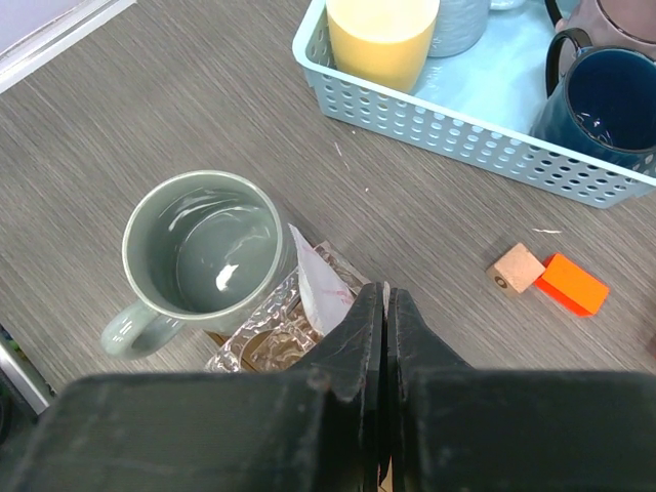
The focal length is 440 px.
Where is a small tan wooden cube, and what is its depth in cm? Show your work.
Pixel: (516, 269)
Endpoints: (500, 286), (532, 254)
Apparent span = √((532 - 500)² + (286 - 254)²) = 45 px
Actual span ≈ 3.5 cm
Depth = focal length × actual span / apparent span = 440 × 3.5 / 45 = 34.2 cm
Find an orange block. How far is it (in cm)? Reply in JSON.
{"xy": [568, 284], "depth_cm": 34.7}
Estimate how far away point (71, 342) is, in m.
0.34
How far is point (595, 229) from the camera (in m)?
0.39
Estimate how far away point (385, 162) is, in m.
0.39
